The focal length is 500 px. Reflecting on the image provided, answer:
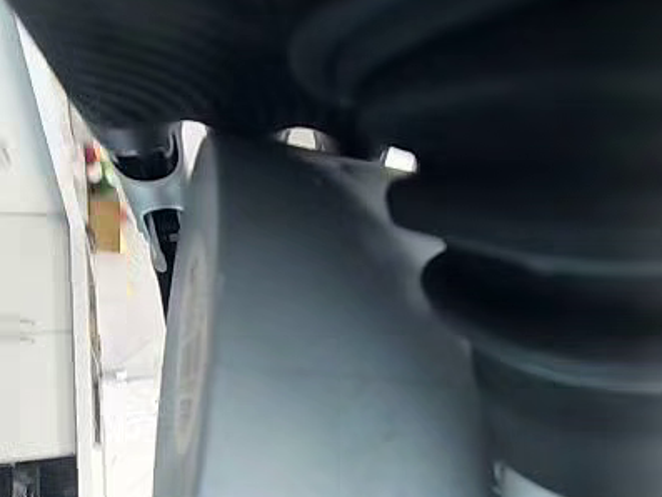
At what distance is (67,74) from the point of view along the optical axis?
0.281 feet

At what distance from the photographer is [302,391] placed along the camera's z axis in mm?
70

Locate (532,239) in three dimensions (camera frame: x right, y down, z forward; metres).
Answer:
(0.021, -0.001, 0.053)

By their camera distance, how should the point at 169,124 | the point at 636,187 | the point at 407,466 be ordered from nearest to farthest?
the point at 636,187, the point at 407,466, the point at 169,124

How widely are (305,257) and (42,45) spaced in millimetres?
48

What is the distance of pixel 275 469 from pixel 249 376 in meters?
0.01

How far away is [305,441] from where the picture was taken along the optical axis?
68 millimetres

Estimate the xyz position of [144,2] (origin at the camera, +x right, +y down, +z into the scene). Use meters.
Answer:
(-0.023, -0.030, 0.070)

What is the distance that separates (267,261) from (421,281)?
0.02 metres

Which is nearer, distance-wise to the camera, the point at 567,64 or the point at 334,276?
the point at 567,64

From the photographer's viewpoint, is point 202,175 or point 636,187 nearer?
point 636,187

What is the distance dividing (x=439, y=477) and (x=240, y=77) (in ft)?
0.22

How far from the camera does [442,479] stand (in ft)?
0.23

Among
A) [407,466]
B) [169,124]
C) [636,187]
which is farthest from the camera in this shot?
[169,124]

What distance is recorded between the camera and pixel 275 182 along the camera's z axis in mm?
81

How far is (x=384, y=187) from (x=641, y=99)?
42 mm

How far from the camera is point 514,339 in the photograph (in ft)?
0.18

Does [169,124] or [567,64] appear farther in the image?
[169,124]

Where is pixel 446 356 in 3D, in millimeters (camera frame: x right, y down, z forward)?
(17, 16, 74)

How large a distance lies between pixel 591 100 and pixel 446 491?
0.180ft

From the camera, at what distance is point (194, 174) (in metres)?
0.09

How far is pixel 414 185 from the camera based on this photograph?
0.212 ft

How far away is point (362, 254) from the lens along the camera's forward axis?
0.255 feet
